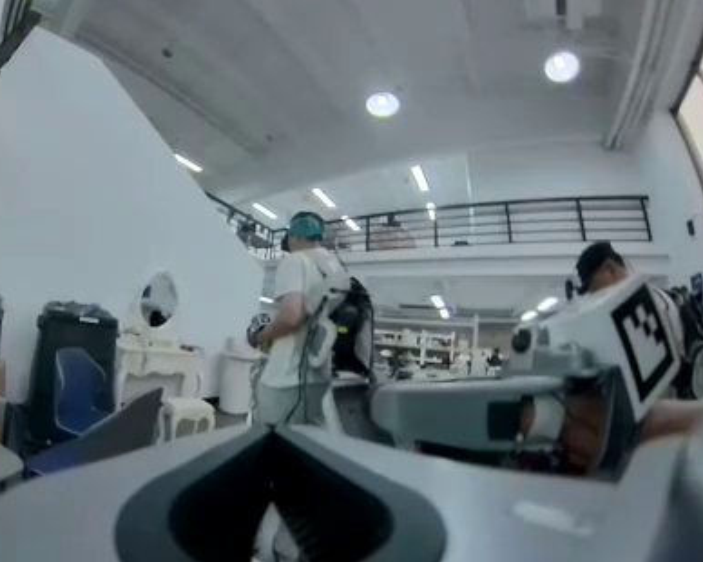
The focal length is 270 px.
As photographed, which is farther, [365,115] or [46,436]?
[365,115]

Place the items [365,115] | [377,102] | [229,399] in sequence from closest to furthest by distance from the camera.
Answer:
[229,399], [377,102], [365,115]

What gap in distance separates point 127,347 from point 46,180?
6.162 feet

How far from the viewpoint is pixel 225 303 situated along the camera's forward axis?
3975 millimetres

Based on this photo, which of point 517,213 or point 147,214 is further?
point 517,213

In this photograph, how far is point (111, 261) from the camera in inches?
85.39

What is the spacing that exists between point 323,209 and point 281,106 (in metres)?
4.223

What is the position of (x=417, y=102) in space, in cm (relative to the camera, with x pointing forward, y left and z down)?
(605.3, -172.8, -413.1)

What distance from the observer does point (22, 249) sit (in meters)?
1.297

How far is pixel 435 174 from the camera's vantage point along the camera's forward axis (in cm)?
805.0

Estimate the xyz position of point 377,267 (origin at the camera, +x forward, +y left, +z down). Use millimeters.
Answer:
(6287, -590, -304)

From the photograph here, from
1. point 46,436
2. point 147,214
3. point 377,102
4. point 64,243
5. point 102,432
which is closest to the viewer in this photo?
point 102,432

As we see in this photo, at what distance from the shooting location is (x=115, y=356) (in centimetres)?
152.4

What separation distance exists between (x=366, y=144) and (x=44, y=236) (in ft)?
23.927

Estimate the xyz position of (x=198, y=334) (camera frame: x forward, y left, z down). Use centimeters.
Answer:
(337.8, 212.4, 75.9)

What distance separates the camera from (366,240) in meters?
7.146

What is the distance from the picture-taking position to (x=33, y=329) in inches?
54.27

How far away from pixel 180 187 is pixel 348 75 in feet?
15.512

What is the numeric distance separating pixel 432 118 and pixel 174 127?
281.32 inches

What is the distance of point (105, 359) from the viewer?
1425mm

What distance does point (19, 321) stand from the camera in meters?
1.252

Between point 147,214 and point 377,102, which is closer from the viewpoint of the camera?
point 147,214

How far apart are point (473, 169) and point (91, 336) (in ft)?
29.149
